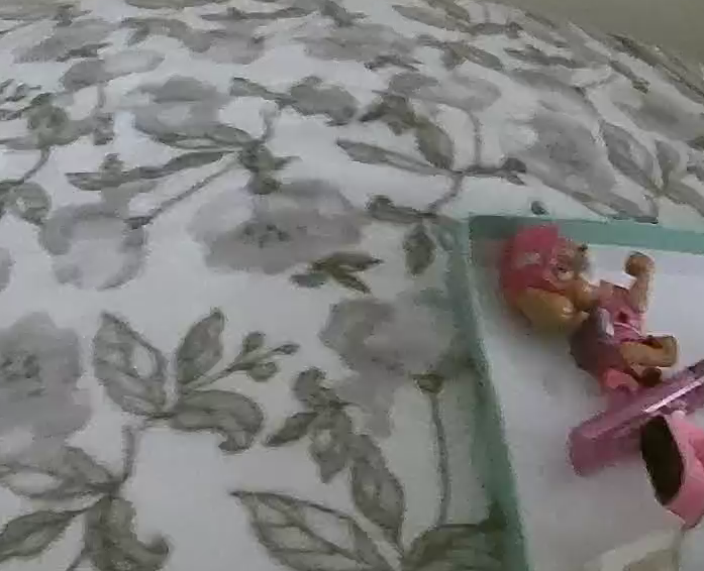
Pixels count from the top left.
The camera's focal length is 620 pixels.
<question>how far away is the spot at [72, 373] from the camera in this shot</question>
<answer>8.8 inches</answer>
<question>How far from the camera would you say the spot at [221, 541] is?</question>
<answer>7.4 inches</answer>
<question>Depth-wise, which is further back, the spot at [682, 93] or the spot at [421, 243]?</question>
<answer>the spot at [682, 93]</answer>
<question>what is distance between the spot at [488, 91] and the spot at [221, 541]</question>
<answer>12.0 inches</answer>
